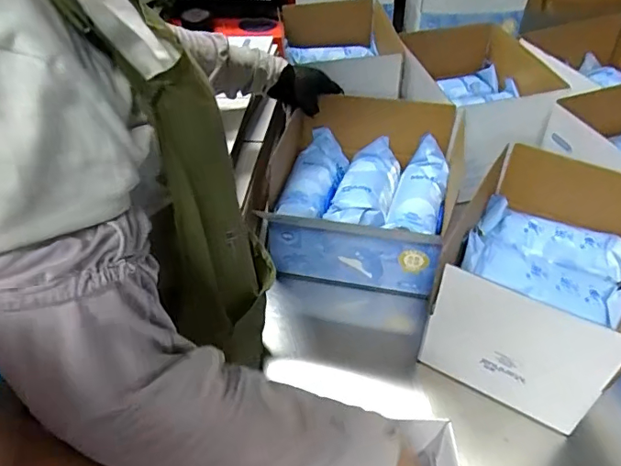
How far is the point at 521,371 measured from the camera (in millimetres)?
597

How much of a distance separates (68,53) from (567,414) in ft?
2.02

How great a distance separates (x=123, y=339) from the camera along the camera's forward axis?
0.31m

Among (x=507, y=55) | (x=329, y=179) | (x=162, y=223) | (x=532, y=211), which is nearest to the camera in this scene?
(x=162, y=223)

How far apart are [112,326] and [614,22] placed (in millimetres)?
1063

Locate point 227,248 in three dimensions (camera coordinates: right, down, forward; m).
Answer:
(-0.082, 0.015, 0.501)

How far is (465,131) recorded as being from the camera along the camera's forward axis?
79.6 centimetres

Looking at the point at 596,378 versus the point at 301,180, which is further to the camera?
the point at 301,180

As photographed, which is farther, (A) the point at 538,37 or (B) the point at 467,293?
(A) the point at 538,37

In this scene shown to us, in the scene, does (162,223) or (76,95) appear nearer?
(76,95)

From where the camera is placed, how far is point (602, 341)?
19.57 inches

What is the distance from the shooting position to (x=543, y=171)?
2.267ft

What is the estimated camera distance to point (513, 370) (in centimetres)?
60.2

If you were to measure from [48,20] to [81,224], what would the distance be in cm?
10.8

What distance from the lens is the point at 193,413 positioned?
1.123ft

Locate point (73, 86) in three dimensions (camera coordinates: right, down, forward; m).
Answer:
(-0.124, -0.077, 0.265)

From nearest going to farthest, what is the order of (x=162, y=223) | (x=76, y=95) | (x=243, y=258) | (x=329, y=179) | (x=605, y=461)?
1. (x=76, y=95)
2. (x=162, y=223)
3. (x=243, y=258)
4. (x=605, y=461)
5. (x=329, y=179)

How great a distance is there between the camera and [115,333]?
1.005 ft

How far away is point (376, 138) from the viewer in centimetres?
81.5

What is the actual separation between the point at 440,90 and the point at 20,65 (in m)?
0.82

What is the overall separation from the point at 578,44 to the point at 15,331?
1.09 meters

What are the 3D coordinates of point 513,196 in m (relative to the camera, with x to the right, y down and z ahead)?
(0.280, -0.050, 0.719)

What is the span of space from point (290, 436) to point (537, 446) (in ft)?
1.39
